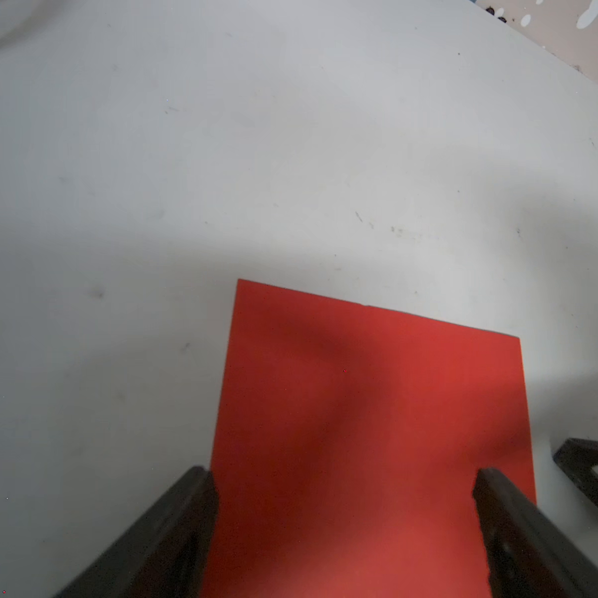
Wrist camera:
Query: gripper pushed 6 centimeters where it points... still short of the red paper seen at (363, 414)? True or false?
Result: False
